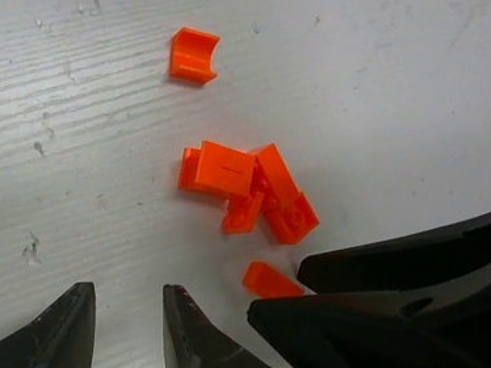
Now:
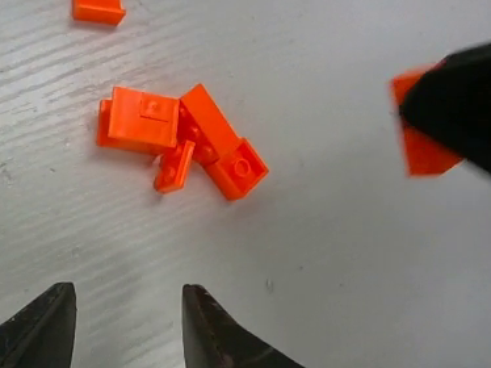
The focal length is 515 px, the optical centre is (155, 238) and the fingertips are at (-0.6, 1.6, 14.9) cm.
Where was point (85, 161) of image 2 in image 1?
[167, 198]
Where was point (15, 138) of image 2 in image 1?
[112, 173]
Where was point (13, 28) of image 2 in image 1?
[120, 78]
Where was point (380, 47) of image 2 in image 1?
[418, 120]
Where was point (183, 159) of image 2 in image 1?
[252, 207]
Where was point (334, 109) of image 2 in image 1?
[376, 171]
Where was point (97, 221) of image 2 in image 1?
[171, 252]
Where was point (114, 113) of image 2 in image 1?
[201, 163]
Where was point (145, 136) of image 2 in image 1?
[224, 184]
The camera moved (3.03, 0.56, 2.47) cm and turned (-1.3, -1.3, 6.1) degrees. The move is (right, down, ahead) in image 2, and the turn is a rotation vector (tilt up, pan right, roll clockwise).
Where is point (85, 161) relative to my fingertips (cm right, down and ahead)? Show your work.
In image 1: (167, 198)
Lens distortion: small
With the camera's turn undone = (167, 198) rotated by (1.3, 1.3, -6.1) degrees = (174, 185)
Parallax in x = 174 - 85 = 89 px
Pixels from centre = 174 - 155 = 19 px
Depth = (focal length * move right - pixels from centre * move ahead) / parallax = (515 * 3.03 - 19 * 2.47) / 89 = (1560.45 - 46.93) / 89 = 1513.52 / 89 = 17.0 cm
Right of the camera = (x - centre x) * depth / focal length = (85 - 155) * 17.0 / 515 = -2.3 cm
Down from the camera = (y - centre y) * depth / focal length = (161 - 238) * 17.0 / 515 = -2.5 cm
Offset = (right, down, depth) - fingertips = (-2.3, -2.5, 17.0) - (-0.6, 1.6, 14.9) = (-1.7, -4.1, 2.1) cm
Would closing now pinch that exact spot? no
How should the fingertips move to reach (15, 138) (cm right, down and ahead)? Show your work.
In image 1: (112, 173)
Lens distortion: small
With the camera's turn undone = (112, 173) rotated by (1.3, 1.3, -6.1) degrees = (116, 166)
Parallax in x = 116 - 15 = 101 px
Pixels from centre = 116 - 155 = -39 px
Depth = (focal length * move right - pixels from centre * move ahead) / parallax = (515 * 3.03 - (-39) * 2.47) / 101 = (1560.45 - (-96.33)) / 101 = 1656.78 / 101 = 16.4 cm
Right of the camera = (x - centre x) * depth / focal length = (15 - 155) * 16.4 / 515 = -4.5 cm
Down from the camera = (y - centre y) * depth / focal length = (138 - 238) * 16.4 / 515 = -3.2 cm
Offset = (right, down, depth) - fingertips = (-4.5, -3.2, 16.4) - (-0.6, 1.6, 14.9) = (-3.9, -4.8, 1.5) cm
Would closing now pinch that exact spot? no
